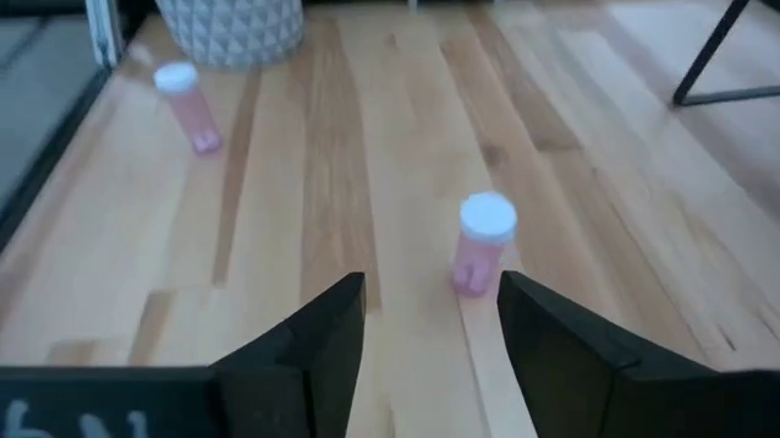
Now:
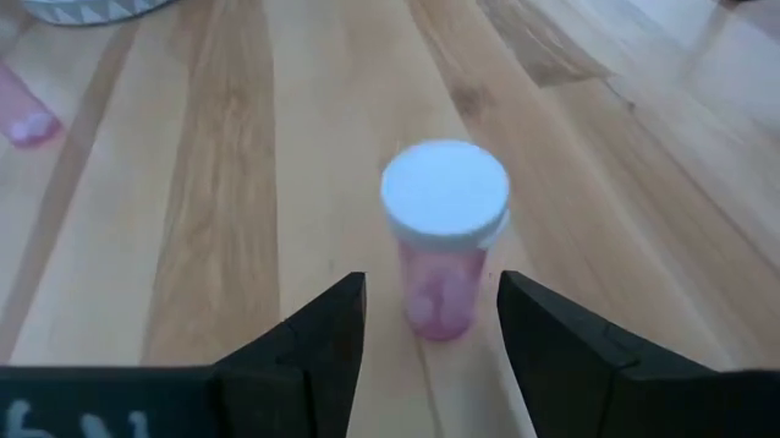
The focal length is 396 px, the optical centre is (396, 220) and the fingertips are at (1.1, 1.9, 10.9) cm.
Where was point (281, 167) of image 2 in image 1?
[373, 187]
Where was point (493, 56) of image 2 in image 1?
[510, 125]
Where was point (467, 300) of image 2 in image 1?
[489, 272]
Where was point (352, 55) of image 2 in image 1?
[415, 113]
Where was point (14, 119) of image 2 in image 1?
[196, 133]
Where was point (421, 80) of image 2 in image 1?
[461, 136]
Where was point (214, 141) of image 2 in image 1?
[328, 165]
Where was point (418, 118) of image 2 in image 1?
[459, 163]
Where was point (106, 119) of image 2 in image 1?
[253, 141]
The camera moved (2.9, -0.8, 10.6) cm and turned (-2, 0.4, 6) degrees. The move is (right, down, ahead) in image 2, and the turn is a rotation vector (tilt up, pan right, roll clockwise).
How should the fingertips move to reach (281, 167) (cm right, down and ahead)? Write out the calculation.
Same point in image 1: (373, 187)
Lens distortion: small
With the camera's turn undone = (373, 187) rotated by (2, -0.4, -6) degrees = (366, 176)
Shift in x = 366 - 281 = 85 px
Pixels from centre = 366 - 396 = -30 px
Depth = (focal length · move right - pixels from centre · move ahead) / shift = (396 · 2.9 - (-30) · 10.6) / 85 = (1148.4 - (-318)) / 85 = 1466.4 / 85 = 17.3 cm
Right of the camera = (x - centre x) · depth / focal length = (281 - 396) · 17.3 / 396 = -5.0 cm
Down from the camera = (y - centre y) · depth / focal length = (167 - 220) · 17.3 / 396 = -2.3 cm
Offset = (right, down, depth) - fingertips = (-5.0, -2.3, 17.3) - (1.1, 1.9, 10.9) = (-6.1, -4.2, 6.4) cm
Between the fingers? no
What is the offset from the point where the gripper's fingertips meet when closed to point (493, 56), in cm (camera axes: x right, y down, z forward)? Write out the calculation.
Same point in image 1: (510, 125)
Lens distortion: small
With the camera's turn undone = (510, 125) rotated by (2, -0.4, -6) degrees = (497, 99)
Shift in y = 99 - 56 = 43 px
Pixels from centre = 99 - 220 = -121 px
Depth = (focal length · move down - pixels from centre · move ahead) / shift = (396 · (-0.8) - (-121) · 10.6) / 43 = (-316.8 - (-1282.6)) / 43 = 965.8 / 43 = 22.5 cm
Right of the camera = (x - centre x) · depth / focal length = (493 - 396) · 22.5 / 396 = 5.5 cm
Down from the camera = (y - centre y) · depth / focal length = (56 - 220) · 22.5 / 396 = -9.3 cm
Offset = (right, down, depth) - fingertips = (5.5, -9.3, 22.5) - (1.1, 1.9, 10.9) = (4.4, -11.2, 11.6) cm
Between the fingers? no
